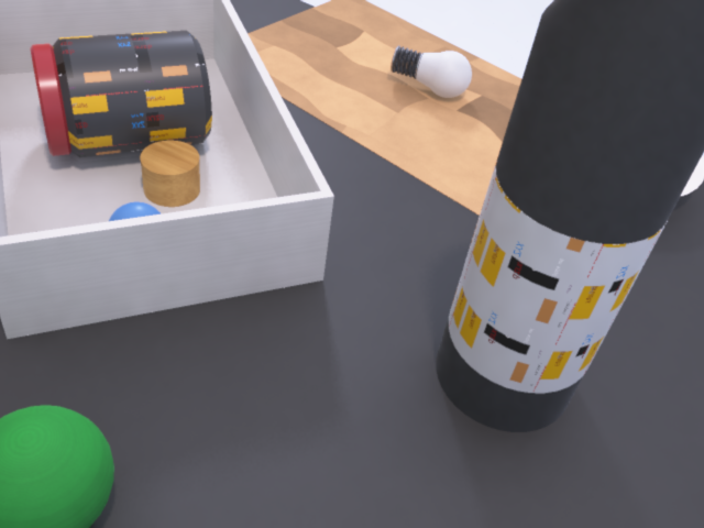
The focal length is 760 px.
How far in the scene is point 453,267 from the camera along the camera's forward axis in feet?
1.80

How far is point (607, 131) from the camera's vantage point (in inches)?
12.02

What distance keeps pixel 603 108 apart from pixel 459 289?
6.23 inches

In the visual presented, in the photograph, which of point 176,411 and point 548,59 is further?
point 176,411

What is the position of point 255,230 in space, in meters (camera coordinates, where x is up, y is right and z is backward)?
(0.021, -0.059, -0.467)

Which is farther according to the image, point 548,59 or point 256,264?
point 256,264

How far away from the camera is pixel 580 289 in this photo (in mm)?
365

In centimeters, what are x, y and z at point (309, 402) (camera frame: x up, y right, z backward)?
(-8.2, -2.5, -45.0)

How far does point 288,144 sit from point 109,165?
0.496 ft

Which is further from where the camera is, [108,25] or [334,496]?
[108,25]

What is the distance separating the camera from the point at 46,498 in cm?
33.3

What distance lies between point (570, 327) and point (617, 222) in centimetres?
7.1

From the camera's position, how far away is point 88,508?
13.69 inches

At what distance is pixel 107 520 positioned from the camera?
15.17 inches

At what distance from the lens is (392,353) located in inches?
19.06

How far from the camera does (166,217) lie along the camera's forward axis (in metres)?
0.44

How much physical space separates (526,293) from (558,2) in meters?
0.14

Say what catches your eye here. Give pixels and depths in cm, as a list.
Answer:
- bulb (435, 69): 68.7 cm
- ball (37, 471): 33.3 cm
- cylinder (171, 173): 53.5 cm
- jar (122, 91): 53.2 cm
